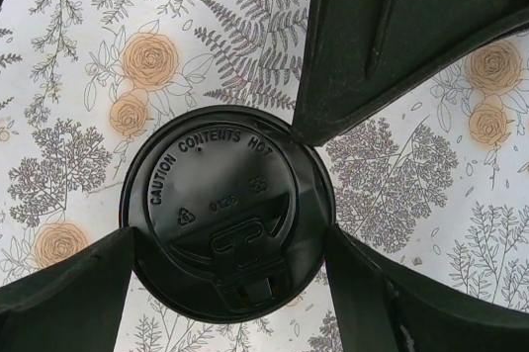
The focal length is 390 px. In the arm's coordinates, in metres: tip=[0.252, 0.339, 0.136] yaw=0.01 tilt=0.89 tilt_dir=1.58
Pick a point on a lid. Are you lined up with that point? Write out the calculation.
Lid: pixel (227, 211)
Going straight down, the gripper lands at: (229, 237)
Offset right in the image ≈ 0.000 m
Offset up in the image ≈ 0.010 m
Image right, in the arm's axes = (cos(yaw), sin(yaw)) = (cos(0.01), sin(0.01)) = (1.000, 0.010)
Image up, in the arm's axes = (-sin(yaw), cos(yaw)) = (-0.010, 1.000)
Move = offset right · image right + offset up · image up = 0.000 · (1.000, 0.010) + 0.010 · (-0.010, 1.000) = (0.000, 0.010) m
Target = tip + move = (0.252, 0.339) + (0.000, 0.010) = (0.252, 0.349) m
Length of the move = √(0.000² + 0.010²) = 0.010 m
Lined up (within 0.02 m)? 0.010 < 0.02, so yes
